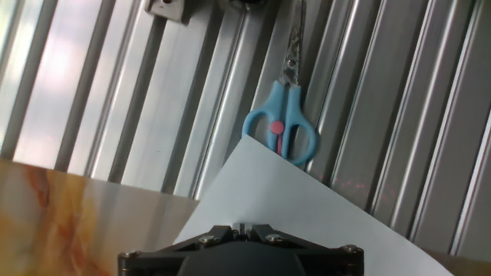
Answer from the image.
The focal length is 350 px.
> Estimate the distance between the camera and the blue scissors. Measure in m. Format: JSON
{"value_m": 0.268}
